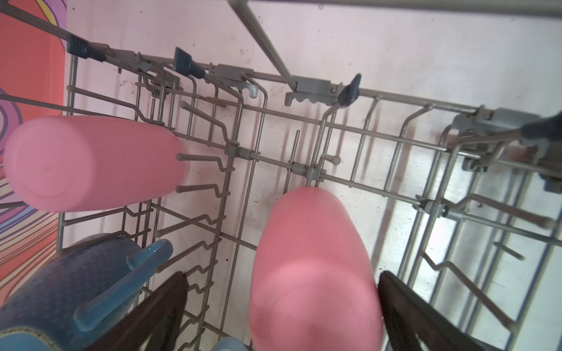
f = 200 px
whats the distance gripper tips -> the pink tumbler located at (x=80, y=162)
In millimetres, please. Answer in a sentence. The gap from the gripper tips to the pink tumbler located at (x=80, y=162) is around 143 mm.
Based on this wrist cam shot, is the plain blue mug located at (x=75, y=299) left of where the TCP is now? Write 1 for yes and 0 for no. 1
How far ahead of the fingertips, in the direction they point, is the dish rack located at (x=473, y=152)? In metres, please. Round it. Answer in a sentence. The dish rack located at (x=473, y=152) lies ahead of the gripper tips, along the gripper axis, by 0.07 m.
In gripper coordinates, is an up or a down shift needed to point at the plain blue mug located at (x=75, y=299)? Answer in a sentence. In gripper coordinates, the vertical direction toward the plain blue mug located at (x=75, y=299) is down.
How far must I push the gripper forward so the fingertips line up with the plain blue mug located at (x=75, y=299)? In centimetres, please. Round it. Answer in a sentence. Projected onto the approach axis, the distance from the fingertips to the plain blue mug located at (x=75, y=299) comes to 3 cm.
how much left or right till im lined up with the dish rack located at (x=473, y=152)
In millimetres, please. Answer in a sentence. The lateral move that lines the hand up with the dish rack located at (x=473, y=152) is 144 mm right.
